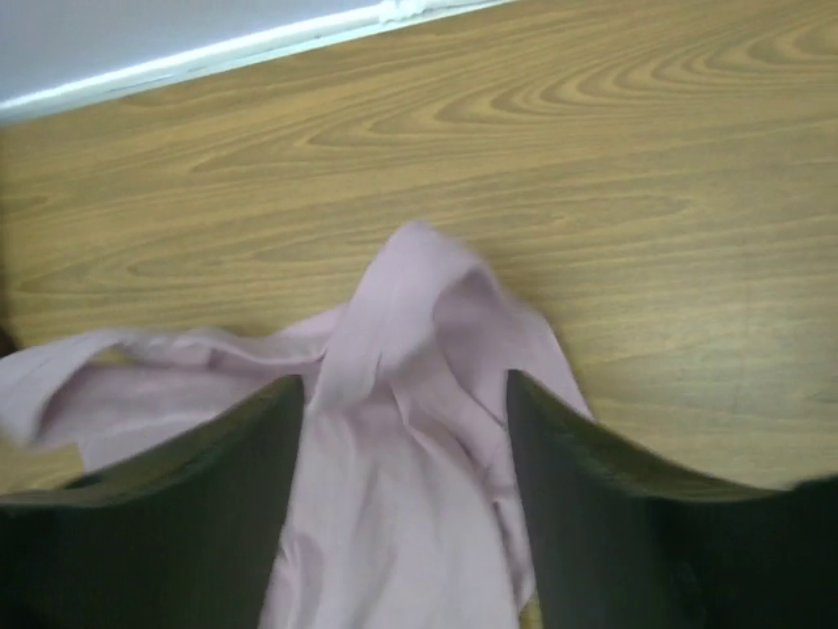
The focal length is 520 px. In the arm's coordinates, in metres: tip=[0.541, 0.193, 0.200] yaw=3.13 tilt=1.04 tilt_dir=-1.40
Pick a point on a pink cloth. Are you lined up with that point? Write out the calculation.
Pink cloth: at (406, 533)
Going straight down, the gripper lands at: (499, 387)
Gap right in the picture: about -0.061 m
Gap up in the picture: about -0.088 m
Picture right, in the arm's axes = (cos(yaw), sin(yaw)) = (cos(3.13), sin(3.13)) = (-1.000, 0.012)
Picture up, in the arm's axes = (-sin(yaw), cos(yaw)) = (-0.012, -1.000)
Move = gap right * picture right + gap up * picture up = -0.061 * (-1.000, 0.012) + (-0.088) * (-0.012, -1.000) = (0.062, 0.087) m
New position = tip + move = (0.541, 0.193) + (0.062, 0.087) = (0.603, 0.280) m
Length of the move = sqrt(0.062^2 + 0.087^2) = 0.107 m
Lined up (within 0.02 m)? 0.107 >= 0.02, so no
